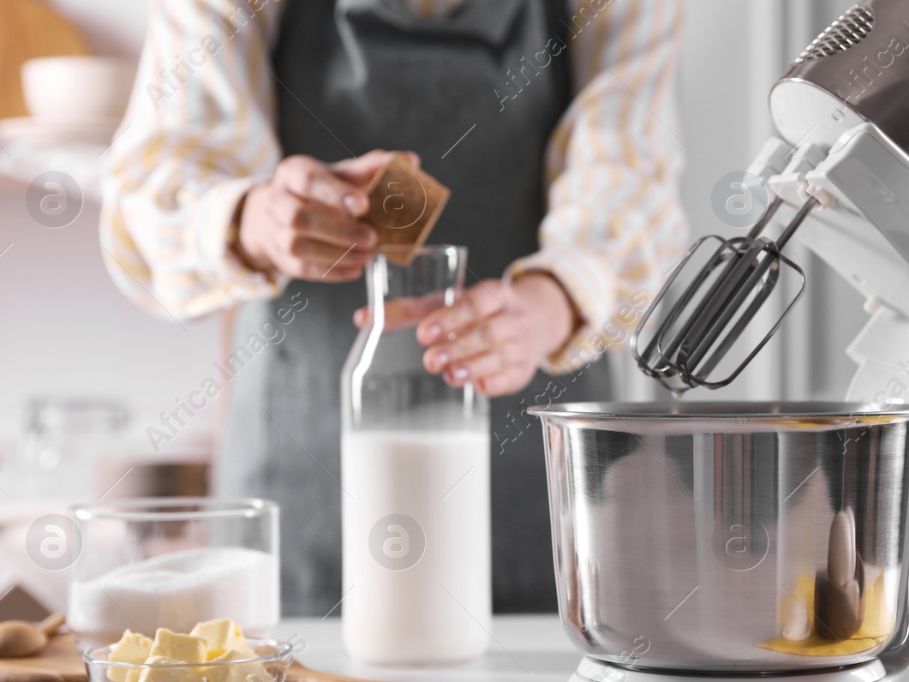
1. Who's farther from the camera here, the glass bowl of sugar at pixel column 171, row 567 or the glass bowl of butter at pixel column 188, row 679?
the glass bowl of sugar
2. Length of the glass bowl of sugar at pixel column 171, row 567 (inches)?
~4.9in
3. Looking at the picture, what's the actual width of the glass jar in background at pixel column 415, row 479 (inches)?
~3.7in
